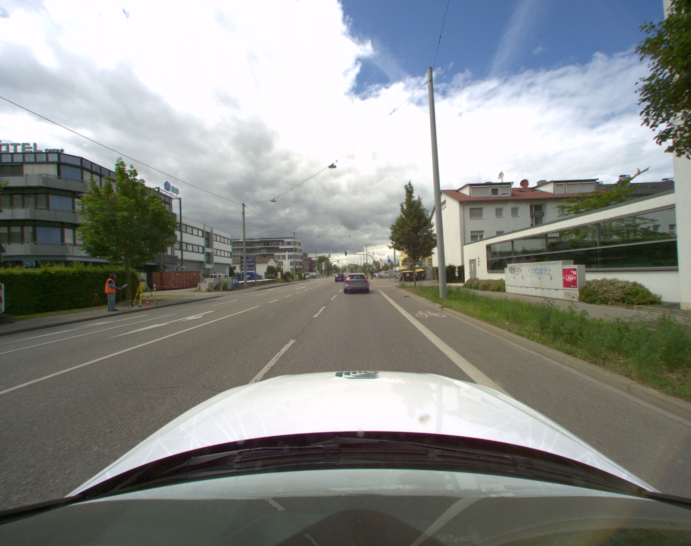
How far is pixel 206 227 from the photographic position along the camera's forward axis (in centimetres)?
6053

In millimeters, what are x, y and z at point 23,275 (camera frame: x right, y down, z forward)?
(-15651, 118, 13423)

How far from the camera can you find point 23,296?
1338cm

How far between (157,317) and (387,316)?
8538mm

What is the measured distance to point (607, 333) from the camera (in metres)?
4.29

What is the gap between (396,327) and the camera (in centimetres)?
704

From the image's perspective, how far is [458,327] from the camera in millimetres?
6879

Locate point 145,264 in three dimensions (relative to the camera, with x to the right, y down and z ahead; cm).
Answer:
(-1383, -61, 1885)

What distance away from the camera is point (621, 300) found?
8615mm

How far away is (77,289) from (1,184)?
256 inches

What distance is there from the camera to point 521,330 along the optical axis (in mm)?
5746

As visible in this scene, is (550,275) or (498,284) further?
(498,284)

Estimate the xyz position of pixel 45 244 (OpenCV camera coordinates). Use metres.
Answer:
(-29.75, -2.78, 27.27)

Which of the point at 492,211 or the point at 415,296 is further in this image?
the point at 492,211

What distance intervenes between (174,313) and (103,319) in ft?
7.84

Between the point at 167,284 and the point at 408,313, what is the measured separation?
3646 centimetres

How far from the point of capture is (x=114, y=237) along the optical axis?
16.2 metres

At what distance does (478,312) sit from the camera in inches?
300

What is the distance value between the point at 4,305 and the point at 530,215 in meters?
42.0

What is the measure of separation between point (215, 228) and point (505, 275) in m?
64.7

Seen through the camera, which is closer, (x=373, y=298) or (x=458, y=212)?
(x=373, y=298)

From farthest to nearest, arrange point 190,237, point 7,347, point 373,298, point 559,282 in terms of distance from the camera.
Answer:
point 190,237 > point 373,298 > point 559,282 > point 7,347

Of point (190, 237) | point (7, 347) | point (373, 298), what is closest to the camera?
point (7, 347)
